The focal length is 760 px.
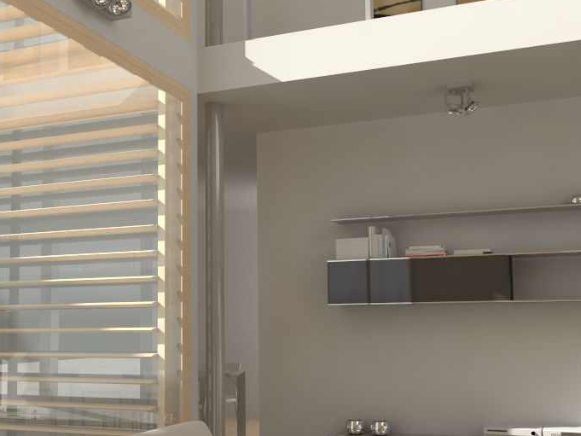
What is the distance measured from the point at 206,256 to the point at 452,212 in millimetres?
1665

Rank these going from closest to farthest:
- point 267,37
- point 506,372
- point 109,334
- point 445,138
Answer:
point 109,334, point 267,37, point 506,372, point 445,138

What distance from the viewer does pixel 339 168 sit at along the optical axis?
18.5 ft

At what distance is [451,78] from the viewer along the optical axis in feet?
15.4

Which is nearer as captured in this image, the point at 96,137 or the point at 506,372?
the point at 96,137

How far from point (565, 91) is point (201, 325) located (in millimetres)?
6270

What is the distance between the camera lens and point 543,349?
5.00 metres

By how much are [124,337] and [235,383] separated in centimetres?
426

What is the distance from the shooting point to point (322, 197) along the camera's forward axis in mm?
5661

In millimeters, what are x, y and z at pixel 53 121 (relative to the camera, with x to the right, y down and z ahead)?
(-1091, -444, 3459)

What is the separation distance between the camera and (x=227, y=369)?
318 inches

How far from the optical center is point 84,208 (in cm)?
364

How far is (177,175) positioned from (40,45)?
52.3 inches

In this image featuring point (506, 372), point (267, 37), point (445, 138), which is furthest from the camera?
point (445, 138)

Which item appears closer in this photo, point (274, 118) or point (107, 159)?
point (107, 159)

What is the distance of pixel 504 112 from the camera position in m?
5.28

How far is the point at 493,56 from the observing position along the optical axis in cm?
433

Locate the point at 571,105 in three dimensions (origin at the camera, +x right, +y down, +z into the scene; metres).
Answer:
(1.85, -0.74, 5.14)

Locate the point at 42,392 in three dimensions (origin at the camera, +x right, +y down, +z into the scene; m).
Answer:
(-1.09, 0.77, 3.24)

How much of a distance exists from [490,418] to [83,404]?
282cm

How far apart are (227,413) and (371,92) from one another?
6.05 meters

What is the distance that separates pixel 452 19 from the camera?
4.36 m

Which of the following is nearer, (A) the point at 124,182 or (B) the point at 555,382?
(A) the point at 124,182
